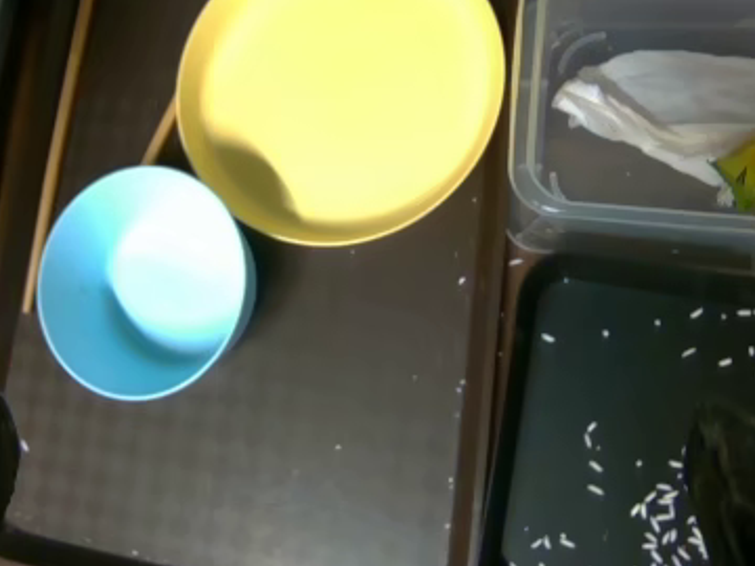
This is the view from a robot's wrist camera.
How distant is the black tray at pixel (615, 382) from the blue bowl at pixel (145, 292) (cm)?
25.8 cm
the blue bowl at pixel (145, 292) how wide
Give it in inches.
4.6 in
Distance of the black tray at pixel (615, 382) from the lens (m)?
0.330 m
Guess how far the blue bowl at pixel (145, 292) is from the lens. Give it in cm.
39.6 cm
